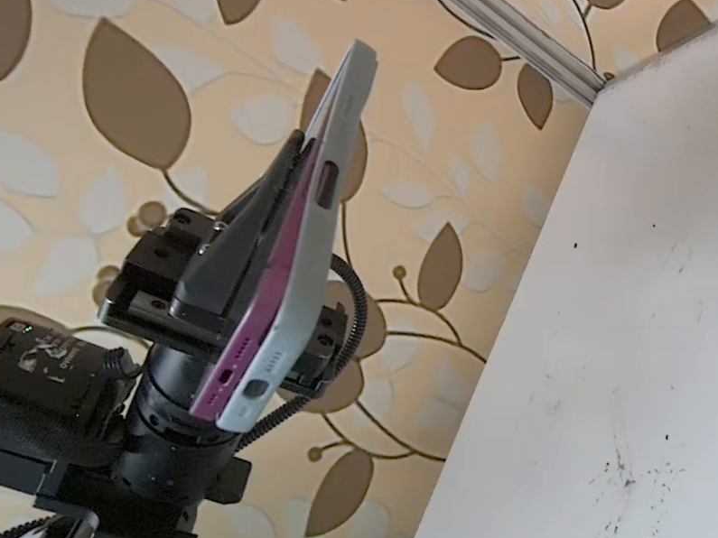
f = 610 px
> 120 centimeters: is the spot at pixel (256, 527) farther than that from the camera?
No
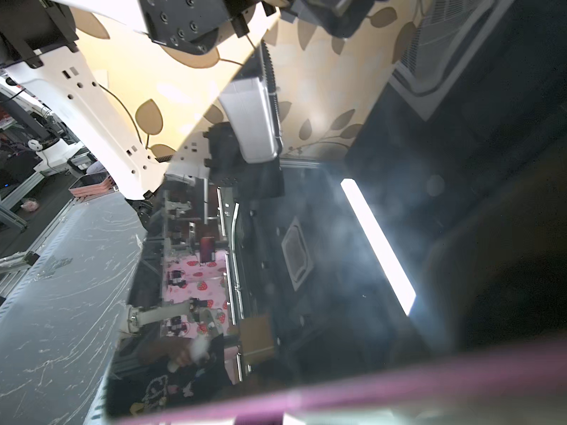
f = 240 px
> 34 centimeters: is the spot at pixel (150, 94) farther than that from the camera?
Yes
